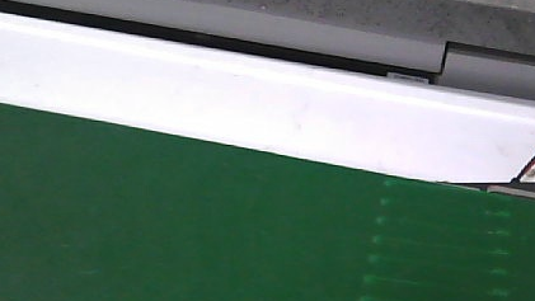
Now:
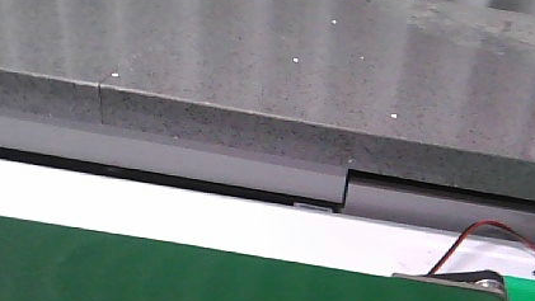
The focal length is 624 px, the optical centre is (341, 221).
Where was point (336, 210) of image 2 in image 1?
[432, 80]
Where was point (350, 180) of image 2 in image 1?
[449, 50]
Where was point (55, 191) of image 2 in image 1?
[149, 66]
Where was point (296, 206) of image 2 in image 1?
[390, 77]
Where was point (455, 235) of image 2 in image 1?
out of view
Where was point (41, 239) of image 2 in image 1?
[142, 150]
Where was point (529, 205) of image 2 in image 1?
out of view
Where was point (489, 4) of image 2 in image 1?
out of view
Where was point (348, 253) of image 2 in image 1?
[444, 136]
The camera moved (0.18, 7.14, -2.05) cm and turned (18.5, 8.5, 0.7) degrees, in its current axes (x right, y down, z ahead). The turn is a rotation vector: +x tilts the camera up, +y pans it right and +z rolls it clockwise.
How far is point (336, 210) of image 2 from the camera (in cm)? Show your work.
In image 1: (432, 80)
Lens distortion: small
Corrected for the turn = (432, 80) rotated by (-18.5, -8.5, -0.7) degrees = (337, 284)
Shift in y = 284 - 210 = 74 px
Pixels from centre = 284 - 221 = 63 px
Depth = (focal length * move down - pixels from centre * move ahead) / shift = (624 * 7.14 - 63 * (-2.05)) / 74 = (4455.36 - (-129.15)) / 74 = 4584.51 / 74 = 62.0 cm
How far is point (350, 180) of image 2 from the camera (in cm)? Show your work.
In image 1: (449, 50)
Lens distortion: small
Corrected for the turn = (449, 50) rotated by (-18.5, -8.5, -0.7) degrees = (352, 256)
Shift in y = 256 - 180 = 76 px
Pixels from centre = 256 - 221 = 35 px
Depth = (focal length * move down - pixels from centre * move ahead) / shift = (624 * 7.14 - 35 * (-2.05)) / 76 = (4455.36 - (-71.75)) / 76 = 4527.11 / 76 = 59.6 cm
